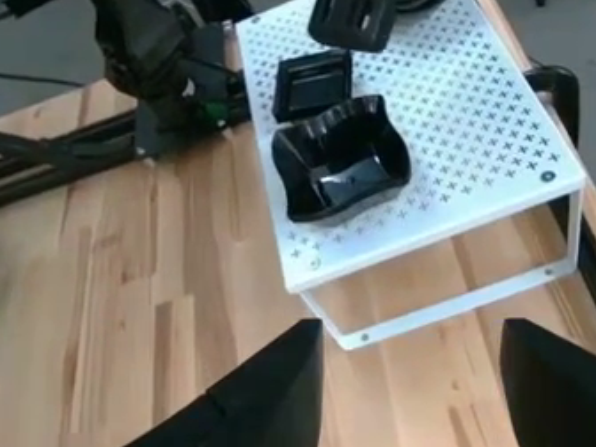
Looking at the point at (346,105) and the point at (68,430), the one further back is the point at (68,430).
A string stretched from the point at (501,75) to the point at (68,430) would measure 20.0 inches.
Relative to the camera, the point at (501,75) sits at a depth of 17.3 inches.
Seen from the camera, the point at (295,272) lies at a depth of 16.0 inches.
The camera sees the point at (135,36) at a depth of 24.2 inches.
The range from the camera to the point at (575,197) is 15.4 inches.
